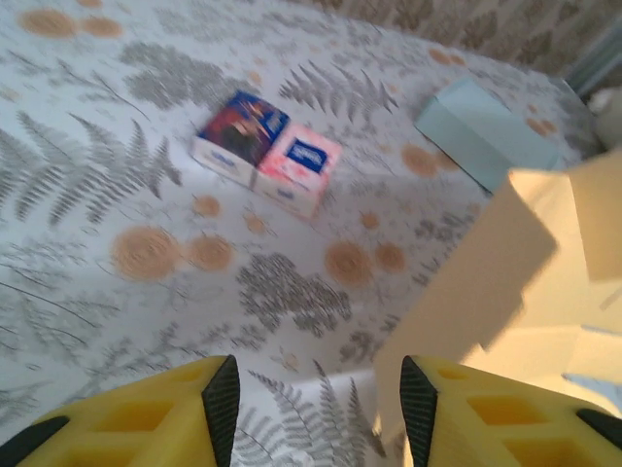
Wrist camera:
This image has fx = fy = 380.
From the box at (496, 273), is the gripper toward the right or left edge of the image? left
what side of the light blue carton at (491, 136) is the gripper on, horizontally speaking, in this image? left
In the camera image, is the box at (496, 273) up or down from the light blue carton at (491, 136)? down
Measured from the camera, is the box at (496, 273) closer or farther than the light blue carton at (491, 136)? closer
